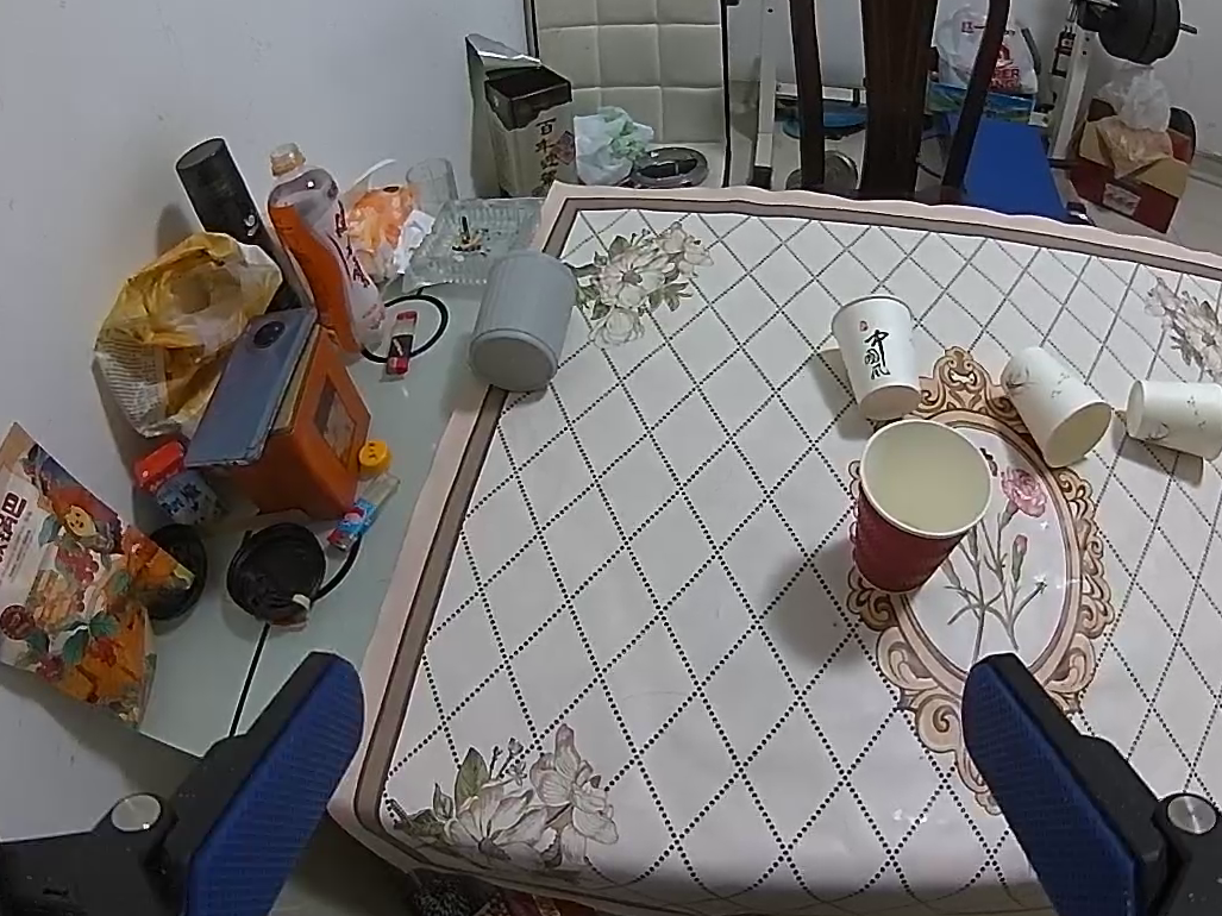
**Question:** Hey, how wide's the grey cylinder?
**Answer:** Around 7.6 centimeters

**Question:** Could you tell me how long the grey cylinder is in the real world?
**Answer:** Around 12.4 centimeters

